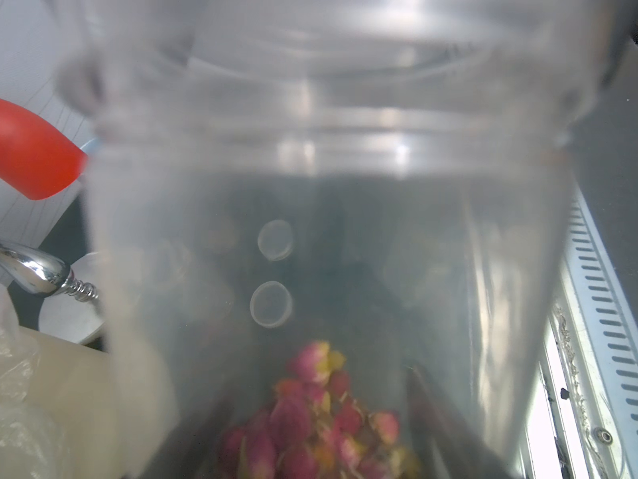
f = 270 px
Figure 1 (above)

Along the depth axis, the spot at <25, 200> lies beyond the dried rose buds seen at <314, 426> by 16.2 inches.
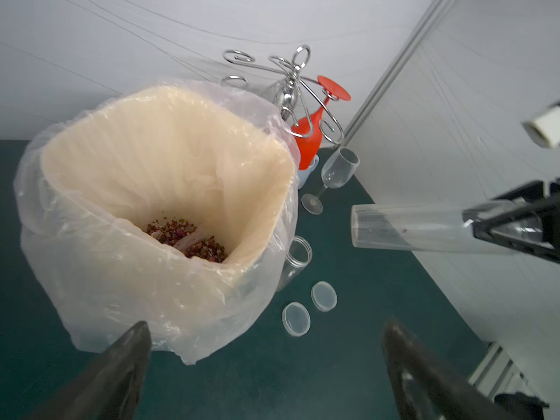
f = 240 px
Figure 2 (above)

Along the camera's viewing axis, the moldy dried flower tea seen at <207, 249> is 17.3 inches out.
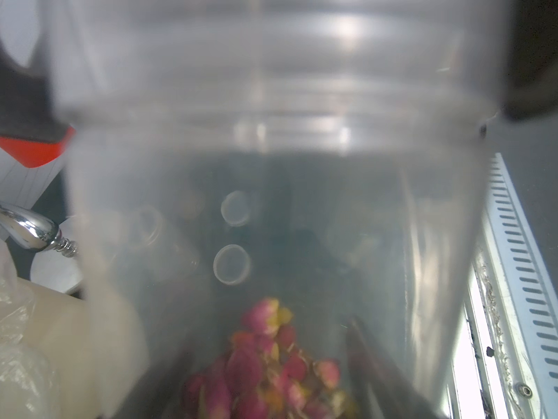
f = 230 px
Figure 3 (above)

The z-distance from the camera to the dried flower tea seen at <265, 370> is 2.5 inches.
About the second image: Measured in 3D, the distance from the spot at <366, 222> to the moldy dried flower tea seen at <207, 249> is 11.2 inches.
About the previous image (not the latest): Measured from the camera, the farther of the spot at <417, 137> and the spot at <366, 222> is the spot at <417, 137>.
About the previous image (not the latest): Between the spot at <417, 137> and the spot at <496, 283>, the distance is 17.0 inches.
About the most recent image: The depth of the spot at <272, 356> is 2.7 inches.
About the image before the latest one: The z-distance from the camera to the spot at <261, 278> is 8.1 inches.
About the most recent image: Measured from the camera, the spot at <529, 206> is 12.8 inches away.
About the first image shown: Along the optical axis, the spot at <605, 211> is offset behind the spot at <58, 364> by 6.6 inches.
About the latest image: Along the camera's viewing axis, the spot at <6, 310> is 4.8 inches out.
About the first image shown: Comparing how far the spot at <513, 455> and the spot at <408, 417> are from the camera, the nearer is the spot at <408, 417>.
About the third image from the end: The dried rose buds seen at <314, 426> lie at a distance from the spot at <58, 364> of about 6.8 inches.
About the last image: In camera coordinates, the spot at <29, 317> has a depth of 5.2 inches.
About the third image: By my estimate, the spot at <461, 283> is 11.0 inches from the camera.
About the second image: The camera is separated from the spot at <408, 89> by 30.4 inches.
